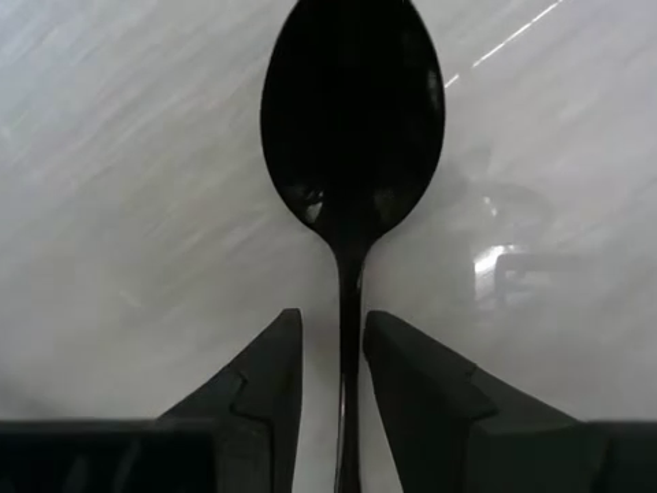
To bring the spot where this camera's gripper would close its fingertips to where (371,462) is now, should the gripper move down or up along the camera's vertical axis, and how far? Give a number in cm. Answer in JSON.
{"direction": "down", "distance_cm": 3.0}

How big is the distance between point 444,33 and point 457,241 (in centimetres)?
4.0

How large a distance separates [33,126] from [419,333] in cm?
9.2

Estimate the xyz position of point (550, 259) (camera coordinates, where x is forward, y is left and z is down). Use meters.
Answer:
(0.091, -0.044, 0.003)

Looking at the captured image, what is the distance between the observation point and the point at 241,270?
0.310 feet

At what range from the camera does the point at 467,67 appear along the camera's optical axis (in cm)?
8.6

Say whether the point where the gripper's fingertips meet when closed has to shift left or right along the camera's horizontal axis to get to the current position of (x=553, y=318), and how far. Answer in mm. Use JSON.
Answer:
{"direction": "right", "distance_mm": 43}

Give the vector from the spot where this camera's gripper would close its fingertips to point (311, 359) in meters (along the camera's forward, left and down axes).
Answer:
(-0.013, 0.006, 0.005)

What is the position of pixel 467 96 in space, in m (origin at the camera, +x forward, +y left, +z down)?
(0.086, -0.026, -0.029)

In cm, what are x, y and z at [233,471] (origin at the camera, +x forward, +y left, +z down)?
(3.9, 0.8, 2.0)

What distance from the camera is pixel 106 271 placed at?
0.312 ft

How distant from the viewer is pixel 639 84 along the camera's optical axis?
85 mm

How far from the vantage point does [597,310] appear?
0.302ft

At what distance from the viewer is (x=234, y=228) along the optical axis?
0.305 ft

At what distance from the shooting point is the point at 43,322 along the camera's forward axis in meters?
0.098

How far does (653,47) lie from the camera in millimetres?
84

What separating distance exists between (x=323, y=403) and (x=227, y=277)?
0.115 ft

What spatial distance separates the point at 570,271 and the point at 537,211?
0.014 m

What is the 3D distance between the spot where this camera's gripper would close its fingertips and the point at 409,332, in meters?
0.024

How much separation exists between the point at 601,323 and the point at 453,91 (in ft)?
0.181

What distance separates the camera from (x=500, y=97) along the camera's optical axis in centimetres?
8.6
